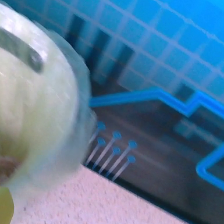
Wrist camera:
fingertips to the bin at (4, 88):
29 centimeters.
